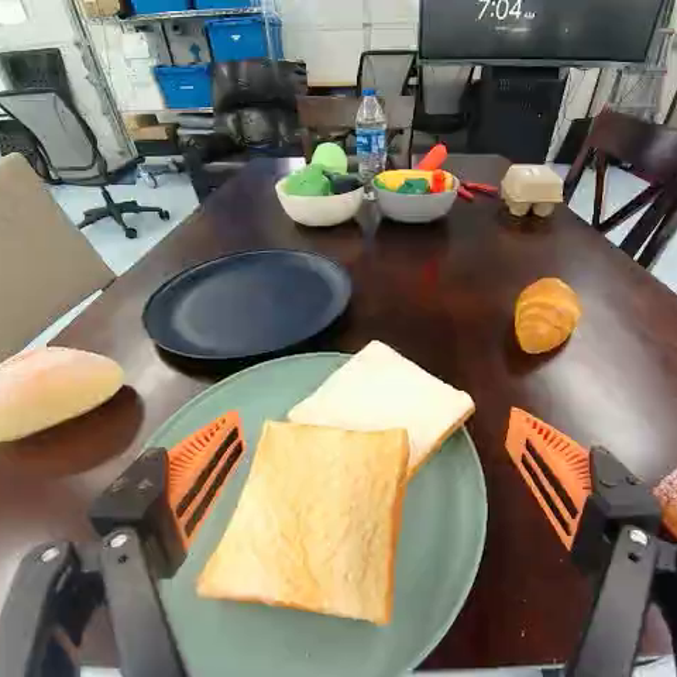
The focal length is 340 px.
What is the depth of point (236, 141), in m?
2.582
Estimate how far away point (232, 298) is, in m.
0.448
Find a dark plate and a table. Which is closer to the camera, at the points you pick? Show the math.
Dark plate: at (250, 303), depth ≈ 43.7 cm
Table: at (646, 370), depth ≈ 34.3 cm
Compare the depths: 34.3 < 43.7
Closer to the camera: table
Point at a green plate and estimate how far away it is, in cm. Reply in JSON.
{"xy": [443, 564], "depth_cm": 20.1}
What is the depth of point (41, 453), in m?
0.274
